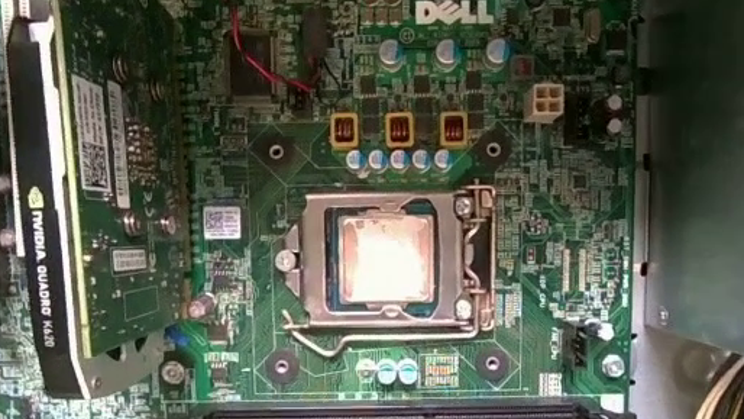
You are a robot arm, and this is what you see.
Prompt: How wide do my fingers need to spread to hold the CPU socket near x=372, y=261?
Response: Looks like 51 millimetres.

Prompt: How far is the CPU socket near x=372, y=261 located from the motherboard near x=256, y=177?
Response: Approximately 50 millimetres.

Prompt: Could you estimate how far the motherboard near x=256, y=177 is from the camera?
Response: The depth is 199 millimetres.

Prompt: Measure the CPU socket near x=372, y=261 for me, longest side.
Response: close to 73 millimetres

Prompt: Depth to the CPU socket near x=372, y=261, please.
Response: 197 millimetres.

